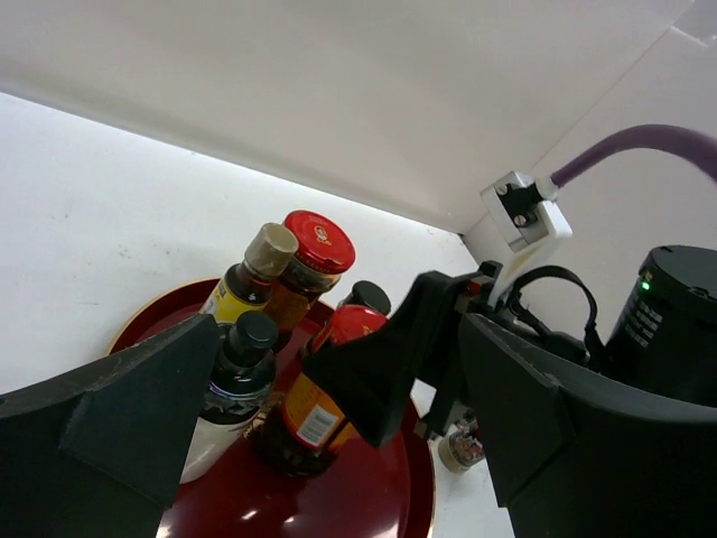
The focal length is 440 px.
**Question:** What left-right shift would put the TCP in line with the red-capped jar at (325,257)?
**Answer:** Left 1.4 cm

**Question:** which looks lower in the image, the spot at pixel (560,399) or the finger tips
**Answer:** The spot at pixel (560,399)

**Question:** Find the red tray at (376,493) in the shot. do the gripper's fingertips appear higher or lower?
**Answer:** Higher

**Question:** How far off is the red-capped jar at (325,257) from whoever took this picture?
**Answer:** 33.6 cm

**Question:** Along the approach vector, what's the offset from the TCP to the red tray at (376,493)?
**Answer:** 1.3 cm

